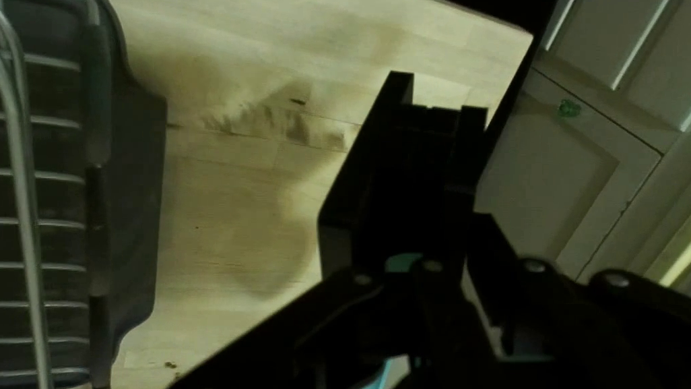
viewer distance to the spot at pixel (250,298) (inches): 16.4
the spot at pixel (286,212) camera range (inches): 14.7
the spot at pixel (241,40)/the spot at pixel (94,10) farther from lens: spot at pixel (241,40)
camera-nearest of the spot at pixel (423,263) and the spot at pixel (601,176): spot at pixel (423,263)
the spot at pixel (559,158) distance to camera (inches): 32.1
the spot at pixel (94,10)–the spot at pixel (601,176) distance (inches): 27.9
